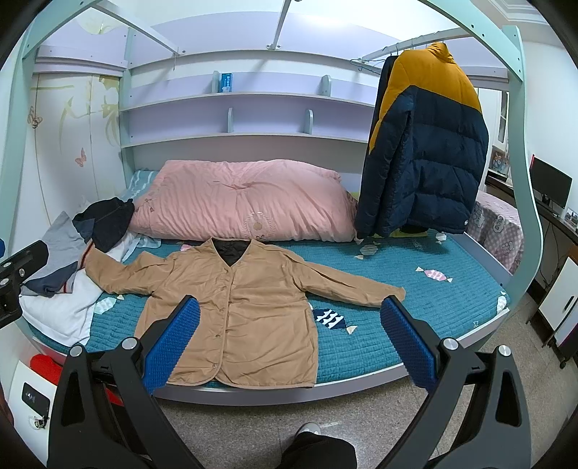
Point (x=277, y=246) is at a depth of 83 cm.
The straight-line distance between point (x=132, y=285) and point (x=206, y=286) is 26 cm.
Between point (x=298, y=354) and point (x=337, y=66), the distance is 154 cm.
